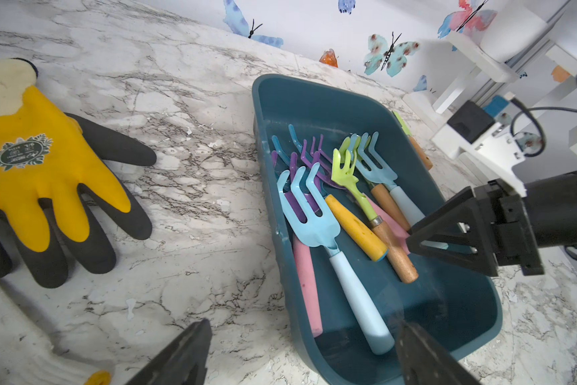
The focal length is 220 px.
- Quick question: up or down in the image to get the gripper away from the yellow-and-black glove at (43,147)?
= down
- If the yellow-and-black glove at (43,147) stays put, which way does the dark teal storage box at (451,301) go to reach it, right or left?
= left
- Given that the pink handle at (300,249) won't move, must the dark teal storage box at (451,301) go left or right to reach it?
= left
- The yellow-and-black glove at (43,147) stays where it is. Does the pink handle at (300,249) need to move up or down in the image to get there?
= up
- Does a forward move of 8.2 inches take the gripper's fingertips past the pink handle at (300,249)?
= Yes.
